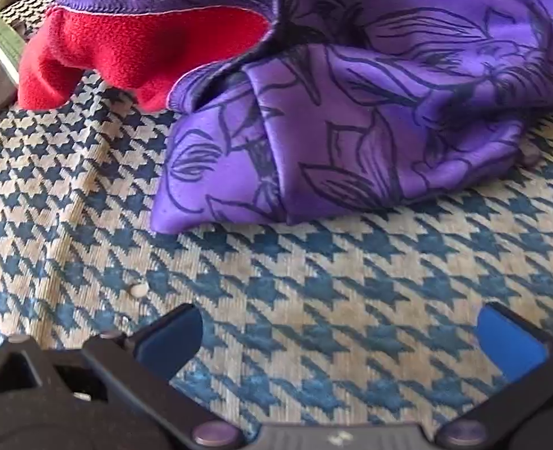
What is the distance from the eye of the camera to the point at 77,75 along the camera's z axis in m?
0.219

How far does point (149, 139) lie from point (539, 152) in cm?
22.1

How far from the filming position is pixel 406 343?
154 mm

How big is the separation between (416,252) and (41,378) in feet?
0.496

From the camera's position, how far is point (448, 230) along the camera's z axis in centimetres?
17.9

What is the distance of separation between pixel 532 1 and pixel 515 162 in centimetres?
8.9

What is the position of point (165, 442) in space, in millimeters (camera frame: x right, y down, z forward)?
(-19, 35, 60)

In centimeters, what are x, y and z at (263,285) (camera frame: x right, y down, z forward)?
(-0.6, 2.6, 18.0)

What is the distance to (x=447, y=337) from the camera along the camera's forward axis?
5.98 inches

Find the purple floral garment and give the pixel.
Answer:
(387,44)

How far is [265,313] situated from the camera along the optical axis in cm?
17.2

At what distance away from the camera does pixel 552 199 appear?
7.01 inches

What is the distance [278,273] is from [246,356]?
39mm

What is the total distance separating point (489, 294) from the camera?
0.158m

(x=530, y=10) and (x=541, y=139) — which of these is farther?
(x=541, y=139)

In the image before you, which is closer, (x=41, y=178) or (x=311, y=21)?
(x=311, y=21)

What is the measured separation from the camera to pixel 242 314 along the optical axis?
0.570ft

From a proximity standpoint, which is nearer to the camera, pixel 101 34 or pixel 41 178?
pixel 101 34

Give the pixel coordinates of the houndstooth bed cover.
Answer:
[387,259]
